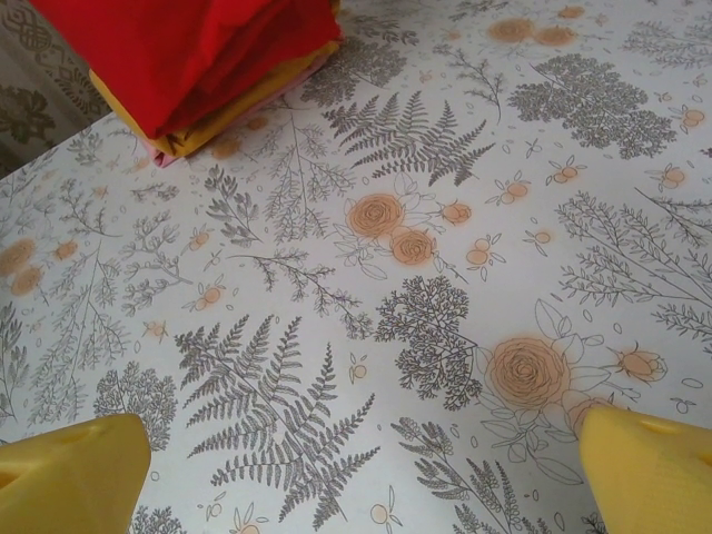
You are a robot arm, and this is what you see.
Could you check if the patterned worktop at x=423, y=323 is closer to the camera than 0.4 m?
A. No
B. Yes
B. Yes
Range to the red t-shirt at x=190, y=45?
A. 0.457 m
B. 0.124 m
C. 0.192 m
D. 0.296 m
D. 0.296 m
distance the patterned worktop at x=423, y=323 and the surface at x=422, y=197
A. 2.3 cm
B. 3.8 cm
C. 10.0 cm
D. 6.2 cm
C. 10.0 cm
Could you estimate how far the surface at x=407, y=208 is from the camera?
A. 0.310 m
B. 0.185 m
A. 0.310 m
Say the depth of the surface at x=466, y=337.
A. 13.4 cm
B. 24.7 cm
B. 24.7 cm
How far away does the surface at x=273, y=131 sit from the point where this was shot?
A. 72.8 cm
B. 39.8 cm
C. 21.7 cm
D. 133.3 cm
B. 39.8 cm
